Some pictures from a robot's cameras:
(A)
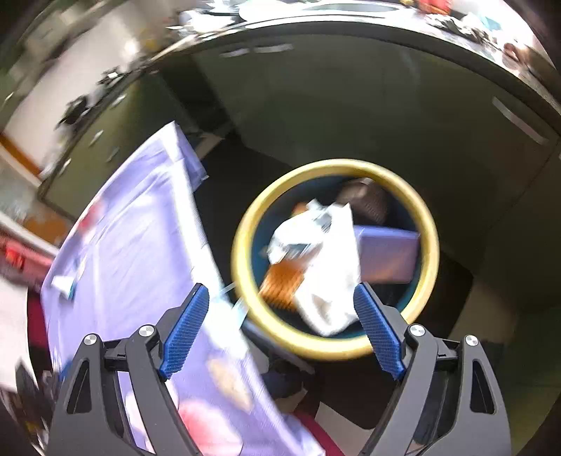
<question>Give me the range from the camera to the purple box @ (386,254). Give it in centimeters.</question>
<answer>Approximately 23.1 cm.</answer>
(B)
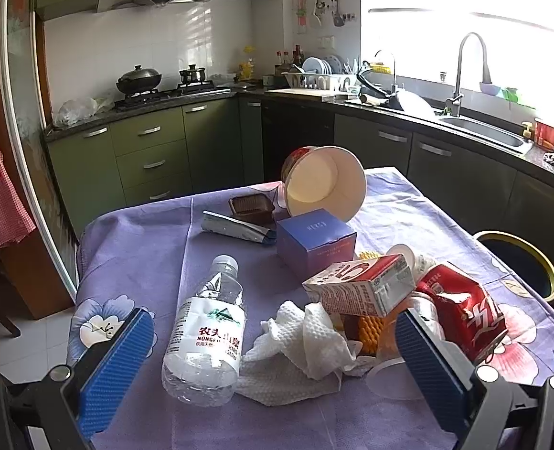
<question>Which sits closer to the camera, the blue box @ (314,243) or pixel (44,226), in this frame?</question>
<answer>The blue box @ (314,243).</answer>
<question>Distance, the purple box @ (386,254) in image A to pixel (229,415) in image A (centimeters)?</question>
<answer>Approximately 24.4 cm.</answer>
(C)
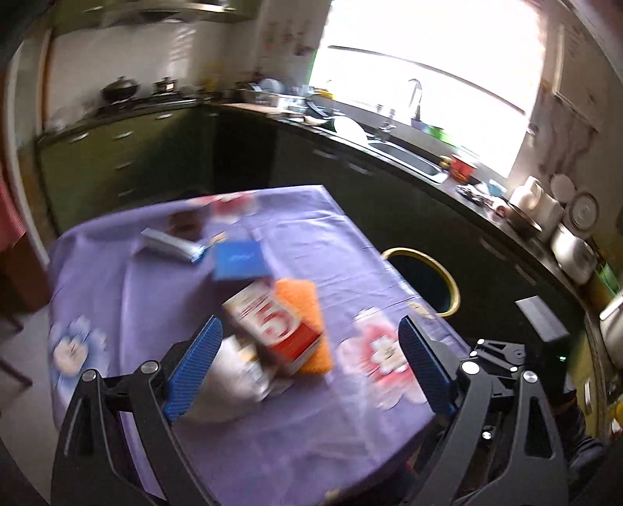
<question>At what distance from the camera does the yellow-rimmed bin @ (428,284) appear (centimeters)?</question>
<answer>Approximately 61.9 cm.</answer>
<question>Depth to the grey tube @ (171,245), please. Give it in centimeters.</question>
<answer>Approximately 35.2 cm.</answer>
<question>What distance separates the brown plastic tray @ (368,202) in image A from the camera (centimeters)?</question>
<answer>Approximately 26.4 cm.</answer>
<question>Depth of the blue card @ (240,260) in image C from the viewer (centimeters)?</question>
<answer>Approximately 31.7 cm.</answer>
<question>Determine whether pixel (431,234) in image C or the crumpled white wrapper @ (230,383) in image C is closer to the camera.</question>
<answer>The crumpled white wrapper @ (230,383) in image C.</answer>
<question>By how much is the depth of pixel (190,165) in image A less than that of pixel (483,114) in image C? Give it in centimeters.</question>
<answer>41.3 cm.</answer>
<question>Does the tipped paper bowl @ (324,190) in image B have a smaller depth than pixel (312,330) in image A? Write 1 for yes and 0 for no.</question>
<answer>0</answer>
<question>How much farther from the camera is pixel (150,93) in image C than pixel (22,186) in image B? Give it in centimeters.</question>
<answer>51.7 cm.</answer>
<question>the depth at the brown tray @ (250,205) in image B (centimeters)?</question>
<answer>Approximately 50.0 cm.</answer>
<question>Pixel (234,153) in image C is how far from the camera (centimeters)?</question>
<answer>Approximately 138.4 cm.</answer>
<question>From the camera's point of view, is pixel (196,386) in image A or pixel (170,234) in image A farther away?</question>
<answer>Pixel (170,234) in image A.</answer>
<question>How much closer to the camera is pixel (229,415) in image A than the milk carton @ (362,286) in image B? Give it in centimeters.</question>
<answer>9.1 cm.</answer>
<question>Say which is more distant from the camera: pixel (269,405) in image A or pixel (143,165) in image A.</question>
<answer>Pixel (143,165) in image A.</answer>
